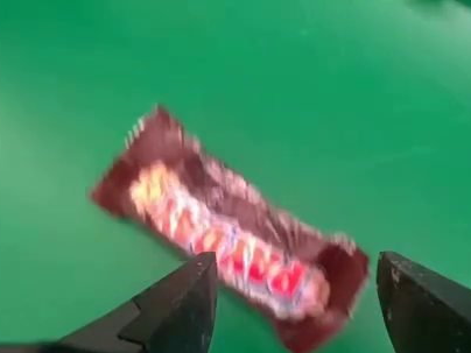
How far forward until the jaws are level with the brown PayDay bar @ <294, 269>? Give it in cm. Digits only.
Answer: 1.1
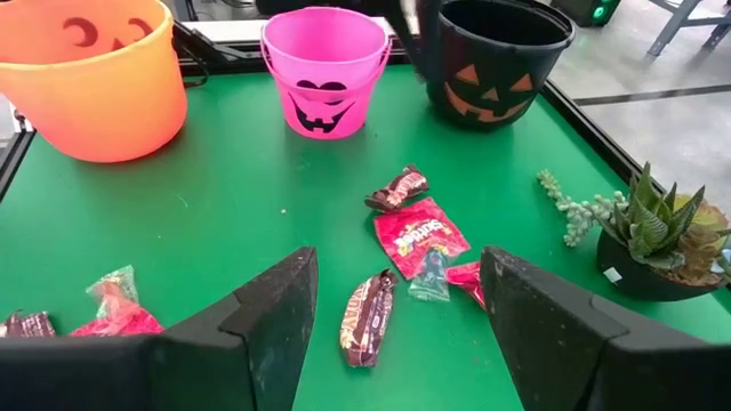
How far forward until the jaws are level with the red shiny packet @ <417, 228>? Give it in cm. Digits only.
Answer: 26.2
